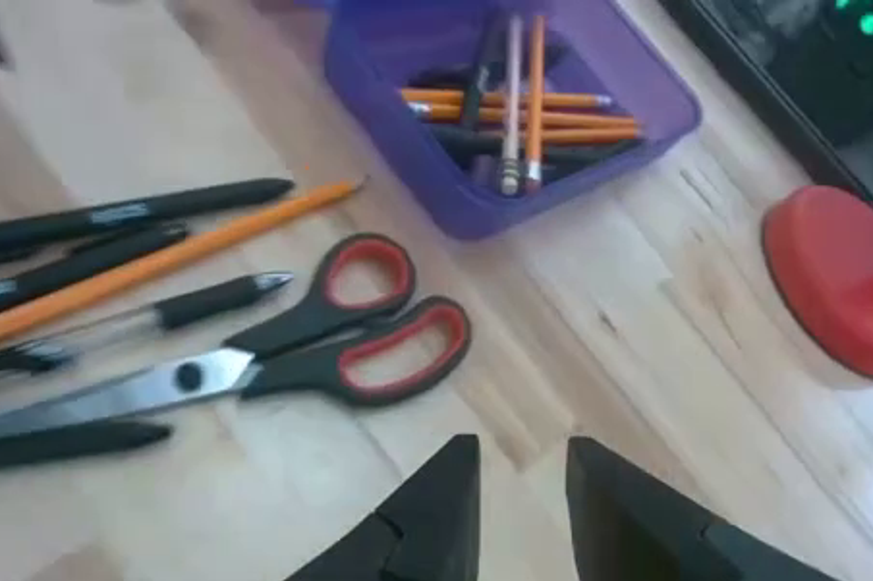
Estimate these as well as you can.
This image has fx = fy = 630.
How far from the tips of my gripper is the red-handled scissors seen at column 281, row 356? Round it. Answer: Measured from the fingertips, the red-handled scissors seen at column 281, row 356 are 16 cm away.
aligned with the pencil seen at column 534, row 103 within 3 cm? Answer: No.
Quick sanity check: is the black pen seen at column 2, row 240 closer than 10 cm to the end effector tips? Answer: No.
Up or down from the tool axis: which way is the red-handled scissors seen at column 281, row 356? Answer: In the tool frame, pointing straight at the red-handled scissors seen at column 281, row 356 requires the gripper to move down.
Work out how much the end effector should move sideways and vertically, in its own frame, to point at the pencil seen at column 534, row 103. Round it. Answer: To line the gripper up with the pencil seen at column 534, row 103 in its own frame, it should move 2 cm to the right and 6 cm up.
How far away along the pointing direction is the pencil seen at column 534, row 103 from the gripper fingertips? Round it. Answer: To be level with the pencil seen at column 534, row 103, the gripper must still advance 27 cm.
